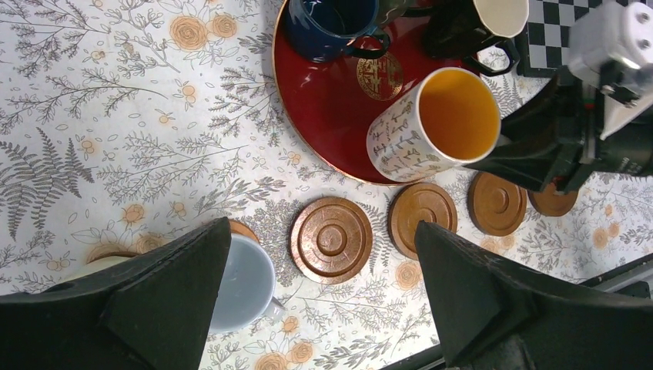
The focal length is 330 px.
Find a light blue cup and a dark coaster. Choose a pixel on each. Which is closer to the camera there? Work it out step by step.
Light blue cup: pixel (246, 301), depth: about 30.0 cm
Dark coaster: pixel (332, 227), depth: about 41.9 cm
Comparison: 30.0 < 41.9
Answer: light blue cup
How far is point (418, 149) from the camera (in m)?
0.293
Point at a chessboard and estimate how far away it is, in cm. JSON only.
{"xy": [543, 38], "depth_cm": 52.5}
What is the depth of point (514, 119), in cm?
30.1
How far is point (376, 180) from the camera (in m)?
0.429
